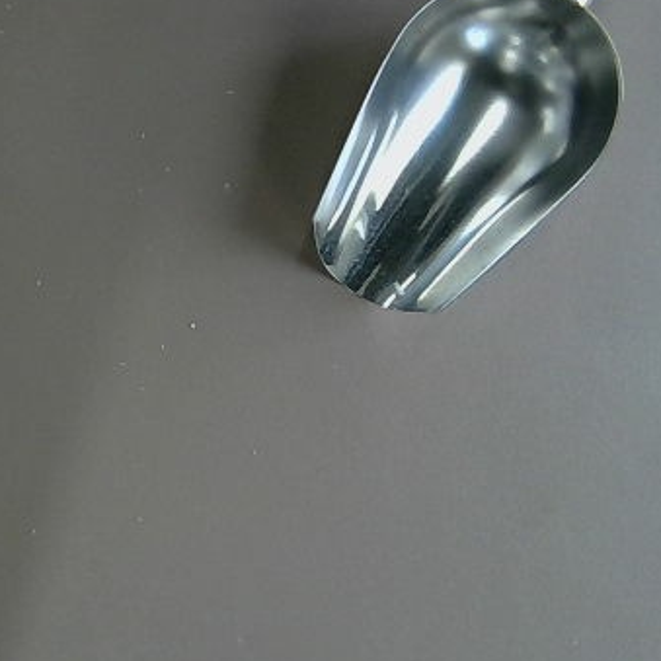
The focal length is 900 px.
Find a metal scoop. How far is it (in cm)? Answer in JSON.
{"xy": [486, 116], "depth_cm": 38.8}
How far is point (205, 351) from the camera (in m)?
0.397
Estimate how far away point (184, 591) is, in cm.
39.1
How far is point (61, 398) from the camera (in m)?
0.393
